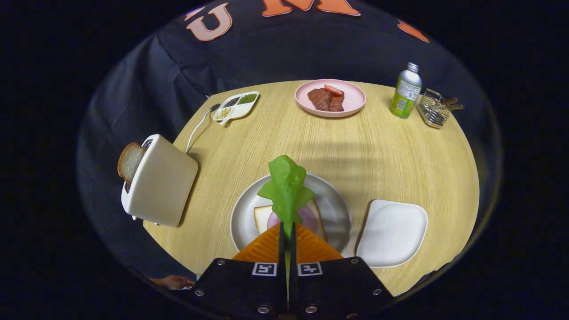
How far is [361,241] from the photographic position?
183 millimetres

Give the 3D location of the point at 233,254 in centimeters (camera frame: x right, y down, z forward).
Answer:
(-10.8, 19.6, 21.8)

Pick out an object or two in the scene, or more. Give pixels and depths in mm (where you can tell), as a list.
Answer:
- pink ham round (307, 216): 207 mm
- green bottle (405, 90)
- cream toaster (160, 182)
- round wooden table (377, 155): 255 mm
- round grey plate (338, 209): 210 mm
- green lettuce leaf (287, 189): 146 mm

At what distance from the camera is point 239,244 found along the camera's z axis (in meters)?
0.205

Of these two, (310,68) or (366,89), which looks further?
(310,68)

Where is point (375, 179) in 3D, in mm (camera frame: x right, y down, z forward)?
(159, 28, 234)

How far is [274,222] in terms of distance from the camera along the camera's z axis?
0.211 m

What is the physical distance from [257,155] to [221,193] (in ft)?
0.418

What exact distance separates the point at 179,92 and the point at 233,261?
105.0 centimetres

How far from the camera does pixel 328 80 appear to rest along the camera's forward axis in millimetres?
392

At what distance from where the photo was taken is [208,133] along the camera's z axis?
417mm

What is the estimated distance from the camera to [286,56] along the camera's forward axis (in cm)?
43.8

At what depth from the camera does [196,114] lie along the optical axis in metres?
0.532

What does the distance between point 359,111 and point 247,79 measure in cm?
64.9

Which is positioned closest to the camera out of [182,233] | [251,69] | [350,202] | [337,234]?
[337,234]

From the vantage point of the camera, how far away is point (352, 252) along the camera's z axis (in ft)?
0.594

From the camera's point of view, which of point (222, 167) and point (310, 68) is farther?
point (310, 68)

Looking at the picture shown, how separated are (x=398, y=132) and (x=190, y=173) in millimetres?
514
